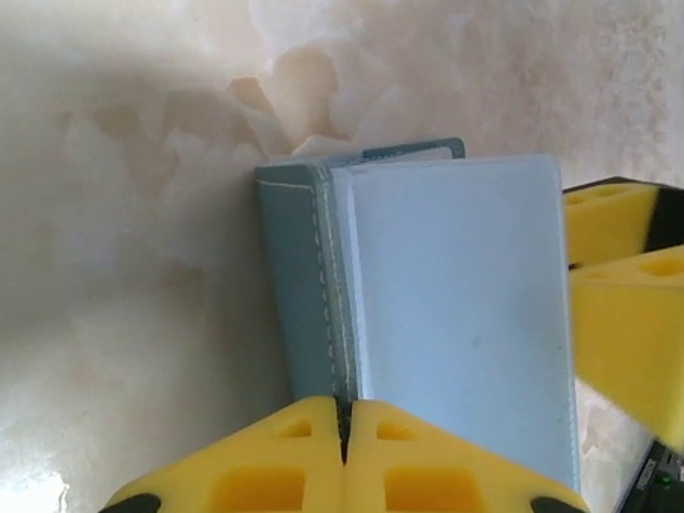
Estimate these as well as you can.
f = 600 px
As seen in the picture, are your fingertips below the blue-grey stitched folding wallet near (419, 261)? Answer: yes
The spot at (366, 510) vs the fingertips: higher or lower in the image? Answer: lower
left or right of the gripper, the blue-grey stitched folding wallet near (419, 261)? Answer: right
